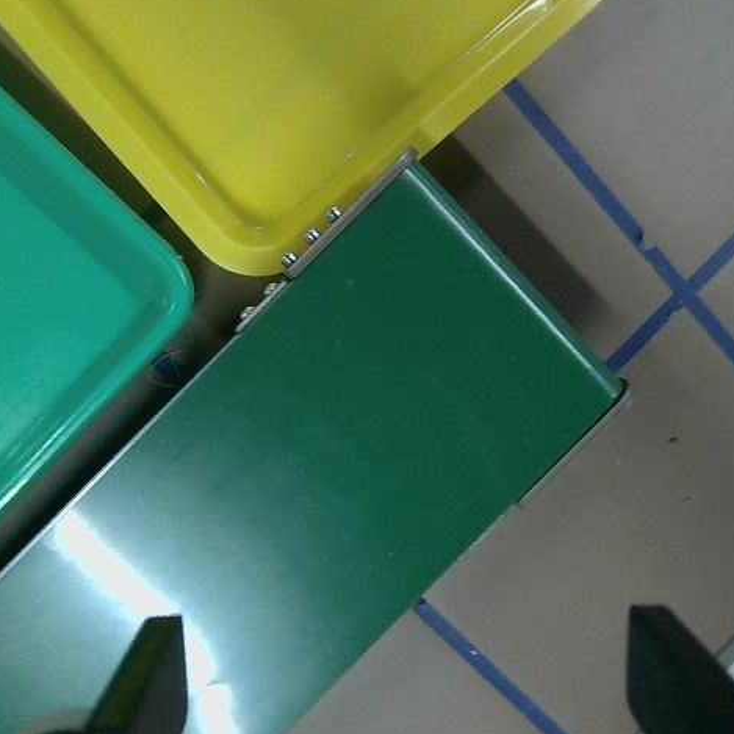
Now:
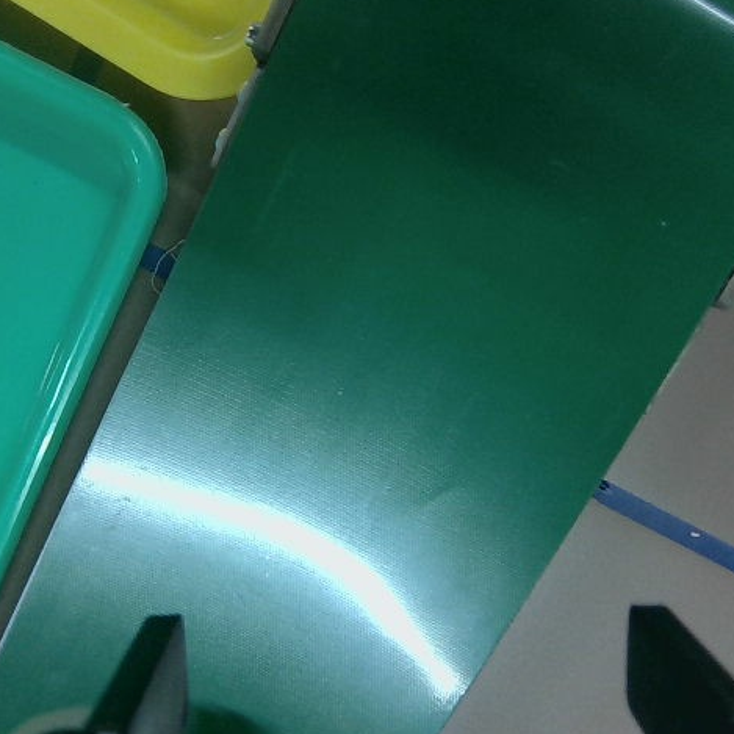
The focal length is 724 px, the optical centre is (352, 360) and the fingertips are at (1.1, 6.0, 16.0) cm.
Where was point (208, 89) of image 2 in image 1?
[241, 268]
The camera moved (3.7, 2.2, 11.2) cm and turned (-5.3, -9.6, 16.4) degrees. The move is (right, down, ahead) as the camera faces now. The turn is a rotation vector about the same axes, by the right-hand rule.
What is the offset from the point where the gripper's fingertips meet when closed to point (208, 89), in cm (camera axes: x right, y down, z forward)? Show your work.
Match in image 1: (241, 268)
Lens distortion: small
Without the rotation = (241, 268) rotated by (5.3, 9.6, -16.4) degrees = (330, 220)
Parallax in y = 220 − 89 = 131 px
Pixels from centre = 220 − 360 = -140 px
Depth = (focal length × move down − pixels from centre × move ahead) ÷ parallax = (724 × 2.2 − (-140) × 11.2) ÷ 131 = (1592.8 − (-1568)) ÷ 131 = 3160.8 ÷ 131 = 24.1 cm
Right of the camera = (x − centre x) × depth ÷ focal length = (208 − 352) × 24.1 ÷ 724 = -4.8 cm
Down from the camera = (y − centre y) × depth ÷ focal length = (89 − 360) × 24.1 ÷ 724 = -9.0 cm
From the fingertips = (right, down, depth) − fingertips = (-4.8, -9.0, 24.1) − (1.1, 6.0, 16.0) = (-5.9, -15.0, 8.1) cm
Is that point where the fingertips would close? no
